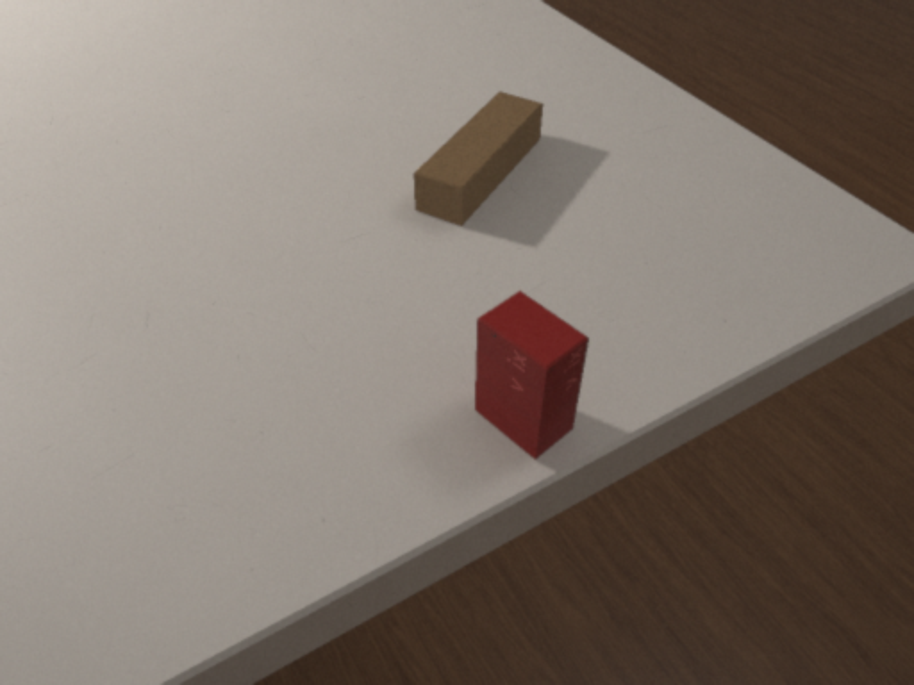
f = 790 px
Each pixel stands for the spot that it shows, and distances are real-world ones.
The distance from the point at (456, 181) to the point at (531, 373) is 5.8 inches.
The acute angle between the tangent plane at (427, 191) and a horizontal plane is 90 degrees.
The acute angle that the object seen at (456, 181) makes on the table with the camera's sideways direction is 61 degrees.
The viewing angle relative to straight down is 44 degrees.
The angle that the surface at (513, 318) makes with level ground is 0 degrees.
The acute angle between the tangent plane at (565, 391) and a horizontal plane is 90 degrees.
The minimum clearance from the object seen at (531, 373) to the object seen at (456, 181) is 4.1 inches.
